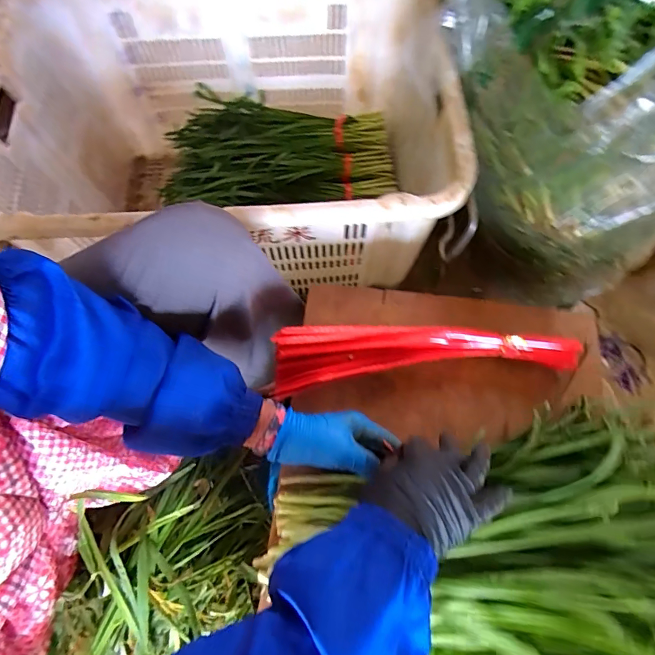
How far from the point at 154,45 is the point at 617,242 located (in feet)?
2.641

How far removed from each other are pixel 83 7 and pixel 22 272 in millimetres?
629

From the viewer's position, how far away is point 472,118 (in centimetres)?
55.8

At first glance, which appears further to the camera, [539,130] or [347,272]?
[347,272]

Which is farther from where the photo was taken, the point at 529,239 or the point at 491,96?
the point at 529,239

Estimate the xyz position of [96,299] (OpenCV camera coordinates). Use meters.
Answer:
(-0.187, -0.023, 0.337)

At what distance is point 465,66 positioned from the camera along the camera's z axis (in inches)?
21.81

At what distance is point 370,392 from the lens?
0.506 m

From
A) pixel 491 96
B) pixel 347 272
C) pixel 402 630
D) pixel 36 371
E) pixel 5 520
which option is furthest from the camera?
pixel 347 272

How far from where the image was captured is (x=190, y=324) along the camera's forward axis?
42.2 cm

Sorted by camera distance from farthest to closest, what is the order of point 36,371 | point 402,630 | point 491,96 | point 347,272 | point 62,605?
point 347,272
point 491,96
point 62,605
point 36,371
point 402,630

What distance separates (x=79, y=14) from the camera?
668mm

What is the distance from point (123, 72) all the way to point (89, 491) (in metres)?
0.719

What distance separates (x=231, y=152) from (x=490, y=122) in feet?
1.591

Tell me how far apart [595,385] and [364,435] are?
318mm

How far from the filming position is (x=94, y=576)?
0.478 meters

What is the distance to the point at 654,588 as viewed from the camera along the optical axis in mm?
342

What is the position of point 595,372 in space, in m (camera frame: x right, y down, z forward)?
(0.331, 0.055, 0.513)

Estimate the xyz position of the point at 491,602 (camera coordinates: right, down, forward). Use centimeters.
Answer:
(13.5, 22.7, 34.2)

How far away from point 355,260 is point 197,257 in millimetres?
321

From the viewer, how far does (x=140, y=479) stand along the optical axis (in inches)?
20.86

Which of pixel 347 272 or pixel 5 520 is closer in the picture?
pixel 5 520

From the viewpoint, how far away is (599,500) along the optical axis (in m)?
0.372
